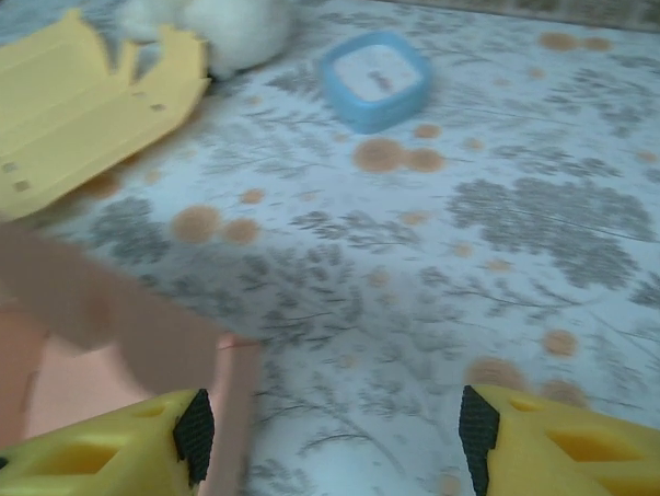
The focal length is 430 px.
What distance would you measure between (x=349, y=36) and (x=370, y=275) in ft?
1.08

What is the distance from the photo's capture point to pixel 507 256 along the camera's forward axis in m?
0.32

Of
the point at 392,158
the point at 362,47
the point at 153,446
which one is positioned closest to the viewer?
the point at 153,446

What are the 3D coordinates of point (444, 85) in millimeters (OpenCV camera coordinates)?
(120, -168, 441)

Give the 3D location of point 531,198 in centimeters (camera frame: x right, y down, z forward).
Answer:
(16.7, -4.1, 35.1)

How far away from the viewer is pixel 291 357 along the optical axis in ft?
0.95

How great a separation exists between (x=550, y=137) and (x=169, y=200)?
1.149 ft

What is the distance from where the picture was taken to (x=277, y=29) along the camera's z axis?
1.399 ft

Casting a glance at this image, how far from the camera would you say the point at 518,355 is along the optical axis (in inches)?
11.01

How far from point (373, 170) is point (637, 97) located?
274 millimetres

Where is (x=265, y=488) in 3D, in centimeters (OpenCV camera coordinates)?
(-3.7, 14.0, 24.7)

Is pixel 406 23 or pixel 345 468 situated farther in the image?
pixel 406 23

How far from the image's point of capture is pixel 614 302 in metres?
0.29

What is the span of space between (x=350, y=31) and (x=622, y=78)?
299 mm

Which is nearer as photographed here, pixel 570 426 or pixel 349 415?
pixel 570 426

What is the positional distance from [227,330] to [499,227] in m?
0.22

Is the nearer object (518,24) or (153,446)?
(153,446)

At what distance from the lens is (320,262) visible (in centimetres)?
33.1

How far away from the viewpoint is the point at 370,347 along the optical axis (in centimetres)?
29.0

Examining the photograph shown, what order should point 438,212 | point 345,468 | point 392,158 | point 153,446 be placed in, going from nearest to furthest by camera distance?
point 153,446 < point 345,468 < point 438,212 < point 392,158

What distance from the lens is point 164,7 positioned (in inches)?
17.69

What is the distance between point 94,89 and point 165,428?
0.52 m

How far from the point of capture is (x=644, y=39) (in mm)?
461
